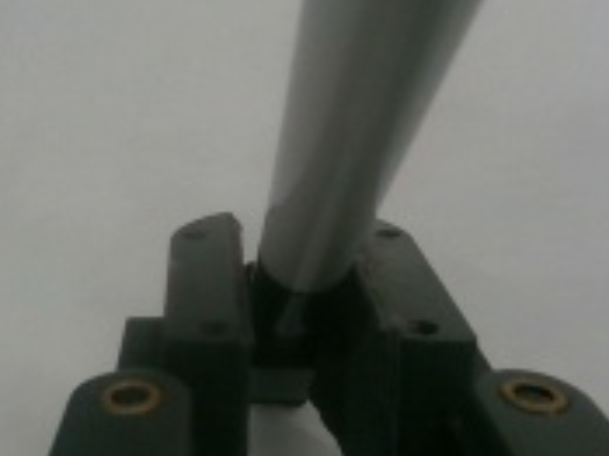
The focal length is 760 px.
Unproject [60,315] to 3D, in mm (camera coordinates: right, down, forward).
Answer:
(-49, 17, 146)

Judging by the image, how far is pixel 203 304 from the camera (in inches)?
3.36

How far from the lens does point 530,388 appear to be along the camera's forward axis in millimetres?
77

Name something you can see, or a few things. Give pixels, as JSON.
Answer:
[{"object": "grey marker", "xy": [388, 12]}]

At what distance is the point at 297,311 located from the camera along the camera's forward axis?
100 mm

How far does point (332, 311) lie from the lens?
99 millimetres

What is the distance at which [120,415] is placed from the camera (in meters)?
0.068

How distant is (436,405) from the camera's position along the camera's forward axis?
0.259ft

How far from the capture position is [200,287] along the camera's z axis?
8.9 cm

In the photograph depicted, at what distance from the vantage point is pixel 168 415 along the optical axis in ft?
0.226

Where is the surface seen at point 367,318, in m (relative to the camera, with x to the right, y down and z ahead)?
(0.007, 0.010, 0.086)

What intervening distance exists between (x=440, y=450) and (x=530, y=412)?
1.1cm
